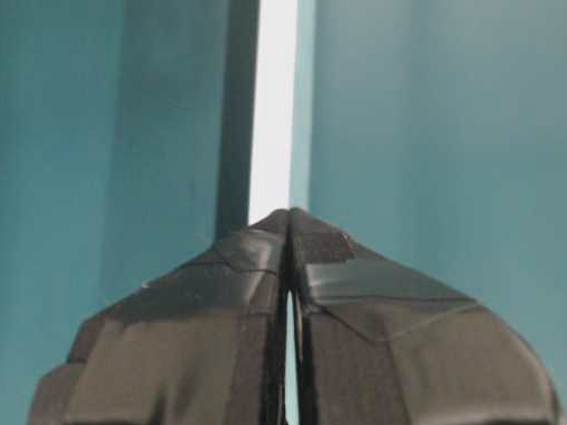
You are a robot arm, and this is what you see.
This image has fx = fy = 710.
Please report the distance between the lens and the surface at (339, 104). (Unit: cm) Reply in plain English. Seen from the camera, the surface at (339, 104) lies at a depth of 33.4 centimetres.
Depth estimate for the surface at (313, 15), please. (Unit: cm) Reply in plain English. Along the camera's viewing axis, the surface at (313, 15) is 33.8 centimetres out.
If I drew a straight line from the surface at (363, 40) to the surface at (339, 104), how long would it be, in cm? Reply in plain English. distance from the surface at (363, 40) to the surface at (339, 104) is roughly 3.4 centimetres
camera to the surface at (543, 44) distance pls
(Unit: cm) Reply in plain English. From the lens, the surface at (543, 44) is about 34.2 centimetres away.
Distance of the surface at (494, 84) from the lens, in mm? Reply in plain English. The camera sees the surface at (494, 84) at a depth of 338 millimetres.
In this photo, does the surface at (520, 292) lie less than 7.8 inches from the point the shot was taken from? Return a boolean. False
